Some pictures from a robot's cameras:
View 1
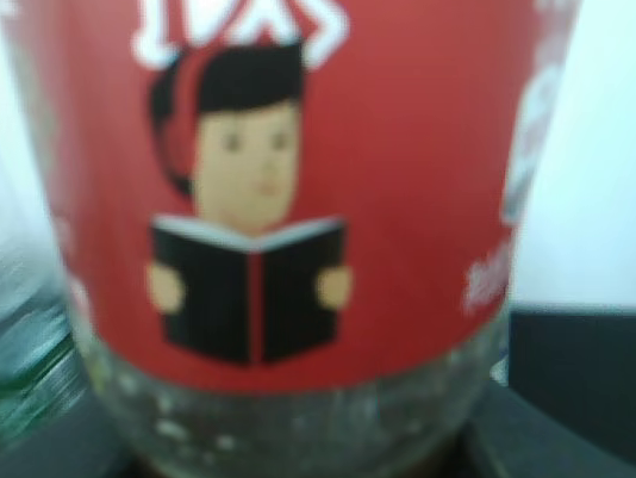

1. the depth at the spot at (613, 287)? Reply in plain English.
The picture puts the spot at (613, 287) at a depth of 518 millimetres.
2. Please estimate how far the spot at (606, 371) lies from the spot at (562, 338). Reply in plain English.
As the crow flies, the spot at (606, 371) to the spot at (562, 338) is 42 millimetres.
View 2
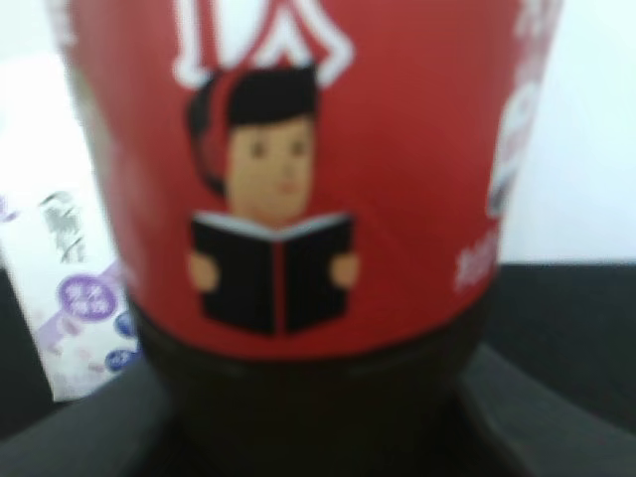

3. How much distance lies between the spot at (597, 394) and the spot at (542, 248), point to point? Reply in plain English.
Going straight from the spot at (597, 394) to the spot at (542, 248) covers 128 millimetres.
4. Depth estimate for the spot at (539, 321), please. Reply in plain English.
The distance between the camera and the spot at (539, 321) comes out to 255 millimetres.
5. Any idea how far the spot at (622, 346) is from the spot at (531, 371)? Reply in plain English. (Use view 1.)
The vector from the spot at (622, 346) to the spot at (531, 371) has a length of 73 millimetres.
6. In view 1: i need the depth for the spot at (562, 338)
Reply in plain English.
Relative to the camera, the spot at (562, 338) sits at a depth of 465 millimetres.
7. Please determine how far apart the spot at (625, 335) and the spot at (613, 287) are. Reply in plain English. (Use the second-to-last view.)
The Euclidean distance from the spot at (625, 335) to the spot at (613, 287) measures 71 millimetres.
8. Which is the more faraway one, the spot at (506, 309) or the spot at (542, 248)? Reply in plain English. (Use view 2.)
When the spot at (506, 309) and the spot at (542, 248) are compared by camera distance, the farther is the spot at (542, 248).
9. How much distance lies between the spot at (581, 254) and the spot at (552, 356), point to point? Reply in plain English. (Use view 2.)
As the crow flies, the spot at (581, 254) to the spot at (552, 356) is 119 millimetres.
